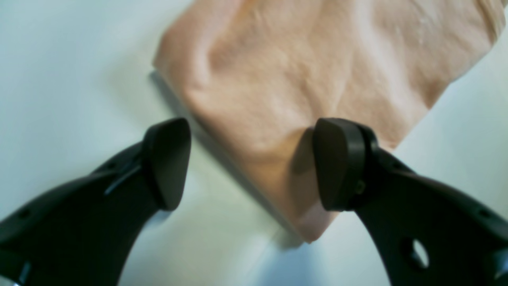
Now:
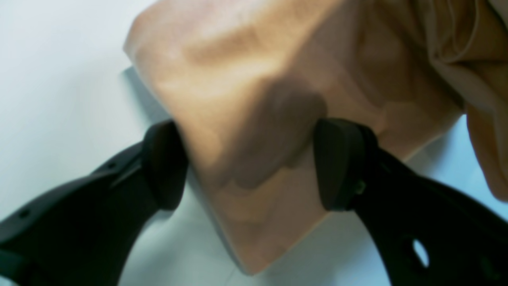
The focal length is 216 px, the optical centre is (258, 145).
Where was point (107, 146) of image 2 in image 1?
hidden
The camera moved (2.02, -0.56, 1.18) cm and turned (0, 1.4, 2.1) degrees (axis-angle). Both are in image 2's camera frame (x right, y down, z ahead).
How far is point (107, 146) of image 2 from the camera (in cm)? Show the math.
Match in image 1: hidden, so can't triangulate
Depth by eye ≈ 11.2 cm
